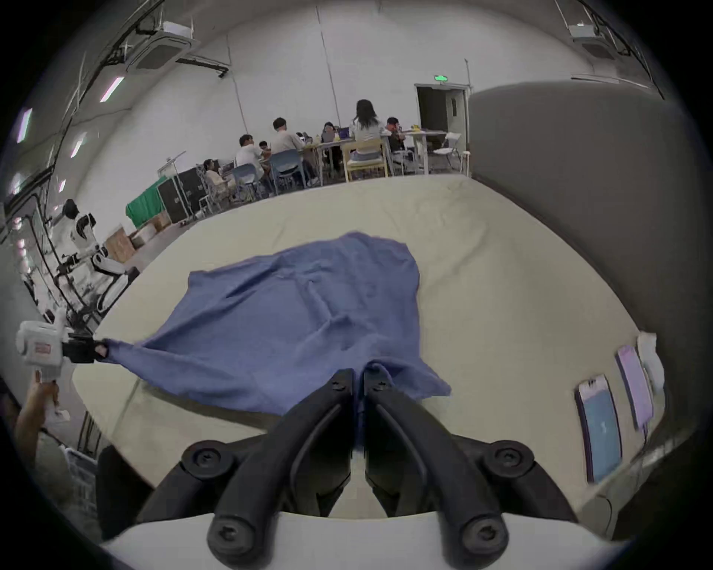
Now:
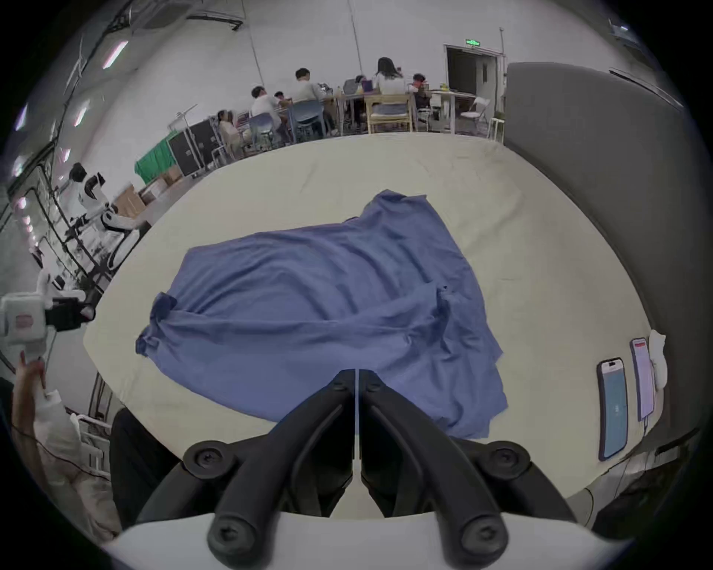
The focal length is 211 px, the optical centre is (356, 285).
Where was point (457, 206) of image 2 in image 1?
[418, 251]
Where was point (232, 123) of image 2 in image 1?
[218, 173]
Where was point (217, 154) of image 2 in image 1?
[204, 202]
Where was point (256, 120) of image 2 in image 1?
[239, 170]
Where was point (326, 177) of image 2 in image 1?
[296, 232]
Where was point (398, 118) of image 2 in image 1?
[374, 163]
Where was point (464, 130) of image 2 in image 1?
[438, 167]
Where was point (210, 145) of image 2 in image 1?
[198, 193]
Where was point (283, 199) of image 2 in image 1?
[256, 256]
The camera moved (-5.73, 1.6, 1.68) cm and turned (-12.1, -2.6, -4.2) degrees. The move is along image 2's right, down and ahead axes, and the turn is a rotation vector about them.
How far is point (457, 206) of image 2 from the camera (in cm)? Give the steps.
Same point in image 1: (418, 251)
Lens distortion: too large to triangulate
Estimated depth ≈ 43.7 cm
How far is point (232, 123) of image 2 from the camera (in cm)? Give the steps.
Same point in image 1: (218, 173)
Lens distortion: too large to triangulate
Estimated depth ≈ 268.4 cm
